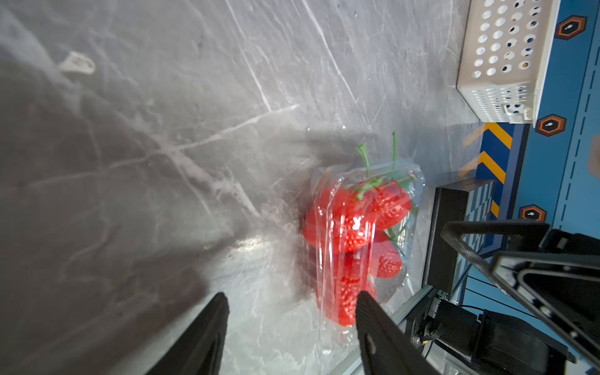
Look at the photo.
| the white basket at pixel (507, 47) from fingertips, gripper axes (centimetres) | right by 27, up by 11 and forward by 25 |
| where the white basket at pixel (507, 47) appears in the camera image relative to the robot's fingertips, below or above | above |
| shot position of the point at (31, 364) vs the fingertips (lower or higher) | lower |
